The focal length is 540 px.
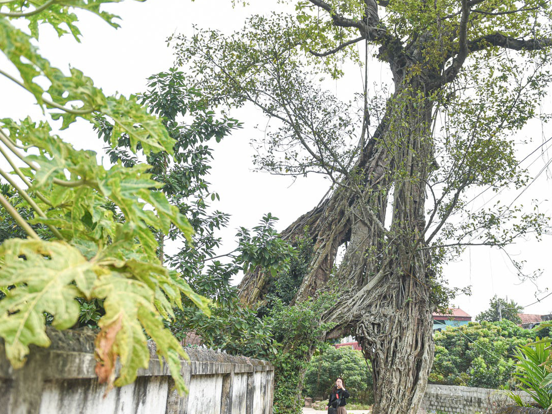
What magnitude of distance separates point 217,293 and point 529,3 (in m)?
8.96

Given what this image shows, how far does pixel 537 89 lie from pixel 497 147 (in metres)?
1.35

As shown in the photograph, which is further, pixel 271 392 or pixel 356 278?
pixel 356 278

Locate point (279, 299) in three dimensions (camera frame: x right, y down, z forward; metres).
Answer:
(0.10, 2.27, 13.32)

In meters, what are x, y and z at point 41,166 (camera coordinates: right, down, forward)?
(-0.56, -0.10, 1.36)

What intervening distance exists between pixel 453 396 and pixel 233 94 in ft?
35.1

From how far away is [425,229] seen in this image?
11748 millimetres

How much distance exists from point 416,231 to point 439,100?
3108 mm

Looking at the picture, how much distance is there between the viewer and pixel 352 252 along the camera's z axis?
1399 cm

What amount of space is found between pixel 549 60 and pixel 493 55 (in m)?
1.21

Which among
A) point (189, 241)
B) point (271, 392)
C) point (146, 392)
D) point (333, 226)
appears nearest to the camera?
point (189, 241)

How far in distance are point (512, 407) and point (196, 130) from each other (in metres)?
4.65

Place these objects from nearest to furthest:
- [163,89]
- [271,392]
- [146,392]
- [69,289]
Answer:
[69,289] < [146,392] < [163,89] < [271,392]

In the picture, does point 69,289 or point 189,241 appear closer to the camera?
point 69,289

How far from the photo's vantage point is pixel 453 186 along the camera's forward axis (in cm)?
1092

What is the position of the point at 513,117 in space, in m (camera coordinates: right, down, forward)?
(4.65, -1.76, 10.34)

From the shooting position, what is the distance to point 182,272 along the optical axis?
603 cm

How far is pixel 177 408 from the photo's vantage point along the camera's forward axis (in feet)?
9.65

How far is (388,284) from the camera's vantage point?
1285cm

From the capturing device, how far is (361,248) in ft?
45.8

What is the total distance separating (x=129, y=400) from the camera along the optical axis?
232cm

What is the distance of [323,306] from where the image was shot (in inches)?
474
